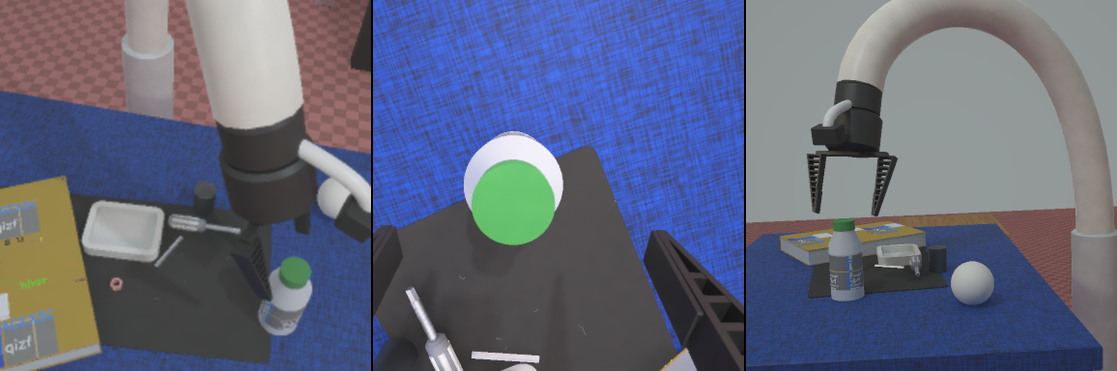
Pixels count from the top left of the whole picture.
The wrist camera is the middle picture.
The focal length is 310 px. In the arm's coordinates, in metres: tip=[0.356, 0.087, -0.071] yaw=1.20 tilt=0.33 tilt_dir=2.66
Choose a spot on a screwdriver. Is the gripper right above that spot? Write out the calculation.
Screwdriver: at (437, 340)
Spot straight below the gripper: (522, 236)
Offset right in the picture ~ -0.059 m
Offset up in the picture ~ -0.118 m
Picture right, in the arm's axes = (cos(yaw), sin(yaw)) = (cos(1.20), sin(1.20)) = (0.362, 0.932)
Picture up, in the arm's axes = (-sin(yaw), cos(yaw)) = (-0.932, 0.362)
Move = offset right * picture right + offset up * picture up = -0.059 * (0.362, 0.932) + (-0.118) * (-0.932, 0.362) = (0.089, -0.098) m
Target = tip + move = (0.356, 0.087) + (0.089, -0.098) = (0.445, -0.011) m
Length of the move = sqrt(0.089**2 + (-0.098)**2) = 0.132 m
Lined up (within 0.02 m)? 0.132 >= 0.02, so no
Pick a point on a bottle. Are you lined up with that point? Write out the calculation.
Bottle: at (513, 187)
Spot straight below the gripper: (522, 236)
Offset right in the picture ~ -0.004 m
Offset up in the picture ~ 0.018 m
Picture right, in the arm's axes = (cos(yaw), sin(yaw)) = (cos(1.20), sin(1.20)) = (0.362, 0.932)
Picture up, in the arm's axes = (-sin(yaw), cos(yaw)) = (-0.932, 0.362)
Move = offset right * picture right + offset up * picture up = -0.004 * (0.362, 0.932) + 0.018 * (-0.932, 0.362) = (-0.018, 0.003) m
Target = tip + move = (0.356, 0.087) + (-0.018, 0.003) = (0.338, 0.090) m
Length of the move = sqrt((-0.018)**2 + 0.003**2) = 0.018 m
Lined up (within 0.02 m)? 0.018 < 0.02, so yes
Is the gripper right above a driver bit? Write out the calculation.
Driver bit: at (505, 356)
Spot straight below the gripper: (522, 236)
Offset right in the picture ~ -0.009 m
Offset up in the picture ~ -0.140 m
Picture right, in the arm's axes = (cos(yaw), sin(yaw)) = (cos(1.20), sin(1.20)) = (0.362, 0.932)
Picture up, in the arm's axes = (-sin(yaw), cos(yaw)) = (-0.932, 0.362)
Move = offset right * picture right + offset up * picture up = -0.009 * (0.362, 0.932) + (-0.140) * (-0.932, 0.362) = (0.127, -0.059) m
Target = tip + move = (0.356, 0.087) + (0.127, -0.059) = (0.483, 0.028) m
Length of the move = sqrt(0.127**2 + (-0.059)**2) = 0.140 m
Lined up (within 0.02 m)? 0.140 >= 0.02, so no
